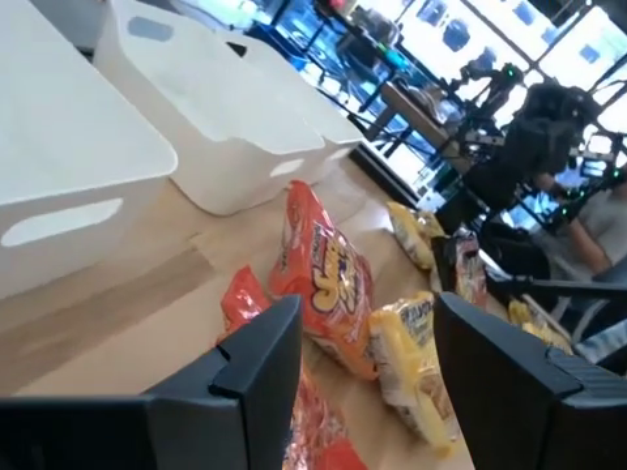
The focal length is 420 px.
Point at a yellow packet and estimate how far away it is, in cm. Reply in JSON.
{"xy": [404, 347], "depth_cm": 31.7}
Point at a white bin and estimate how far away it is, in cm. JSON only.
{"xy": [41, 163], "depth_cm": 27.4}
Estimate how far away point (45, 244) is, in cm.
18.9
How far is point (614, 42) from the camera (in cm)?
360.3
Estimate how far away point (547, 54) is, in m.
3.756
